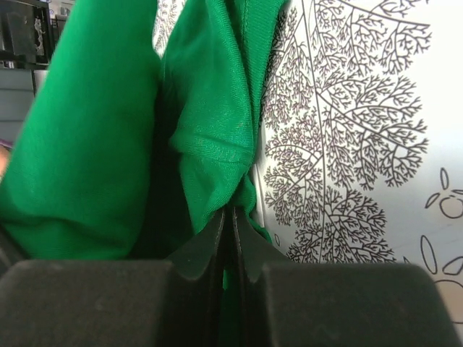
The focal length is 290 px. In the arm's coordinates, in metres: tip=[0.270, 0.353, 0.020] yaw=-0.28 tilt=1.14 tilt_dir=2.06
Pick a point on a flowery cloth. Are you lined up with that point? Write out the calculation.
Flowery cloth: pixel (357, 171)
Where the gripper would land if it went straight down: (229, 213)
Offset right in the picture ≈ 0.068 m
Offset up in the picture ≈ 0.030 m
Picture right, in the arm's axes = (cos(yaw), sin(yaw)) = (cos(-0.28), sin(-0.28)) = (0.961, -0.276)
Picture up, in the arm's axes = (-sin(yaw), cos(yaw)) = (0.276, 0.961)
Move = offset right * picture right + offset up * picture up = 0.068 * (0.961, -0.276) + 0.030 * (0.276, 0.961) = (0.074, 0.010) m
Target = tip + move = (0.270, 0.353) + (0.074, 0.010) = (0.344, 0.363) m
Distance to move = sqrt(0.074^2 + 0.010^2) = 0.075 m
Lined up (within 0.02 m)? 0.075 >= 0.02, so no
